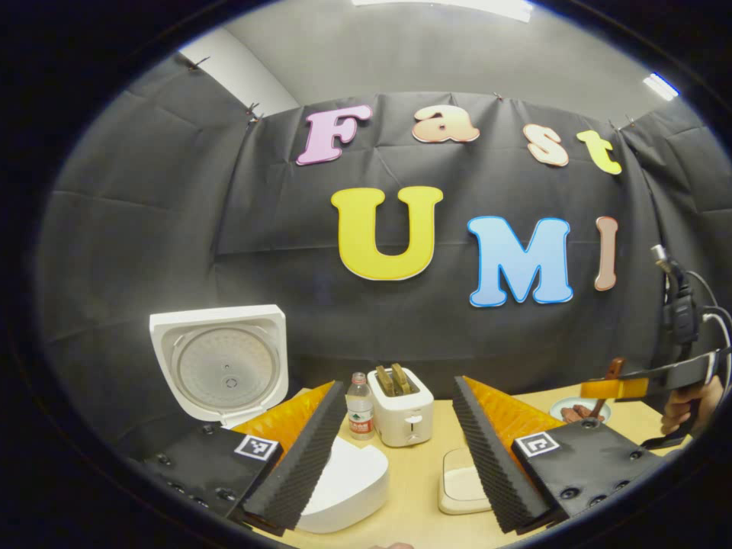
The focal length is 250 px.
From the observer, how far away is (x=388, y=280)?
2.528 ft

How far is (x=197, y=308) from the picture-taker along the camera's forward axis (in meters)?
0.76

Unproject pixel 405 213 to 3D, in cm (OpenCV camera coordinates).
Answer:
(12.5, -22.8, 77.2)

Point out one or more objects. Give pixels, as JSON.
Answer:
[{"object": "spoon", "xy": [616, 366]}, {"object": "cooker", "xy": [348, 484]}, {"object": "rice tub", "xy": [460, 488]}]

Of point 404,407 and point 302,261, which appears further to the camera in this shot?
point 302,261

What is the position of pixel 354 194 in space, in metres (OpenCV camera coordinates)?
(-0.044, -0.310, 0.788)

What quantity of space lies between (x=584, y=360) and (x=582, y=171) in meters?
0.90

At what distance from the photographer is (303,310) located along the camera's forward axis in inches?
32.34

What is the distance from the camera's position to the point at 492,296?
0.70 m

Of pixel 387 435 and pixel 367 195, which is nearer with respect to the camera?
pixel 387 435

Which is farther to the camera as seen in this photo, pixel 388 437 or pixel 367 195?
pixel 367 195

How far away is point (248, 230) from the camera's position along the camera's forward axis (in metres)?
0.87

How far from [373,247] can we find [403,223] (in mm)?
134

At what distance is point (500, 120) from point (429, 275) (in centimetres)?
81.0

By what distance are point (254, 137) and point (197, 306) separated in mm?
873

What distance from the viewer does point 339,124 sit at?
0.84 meters

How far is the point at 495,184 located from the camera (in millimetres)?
708

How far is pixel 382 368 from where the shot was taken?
65.9 cm
